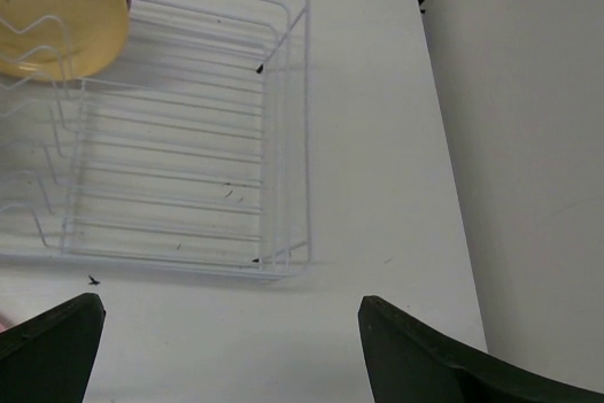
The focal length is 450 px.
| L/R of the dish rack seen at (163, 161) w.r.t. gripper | left |
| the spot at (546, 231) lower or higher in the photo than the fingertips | higher |
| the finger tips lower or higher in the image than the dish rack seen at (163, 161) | lower |
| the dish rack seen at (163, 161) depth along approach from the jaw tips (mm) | 297 |
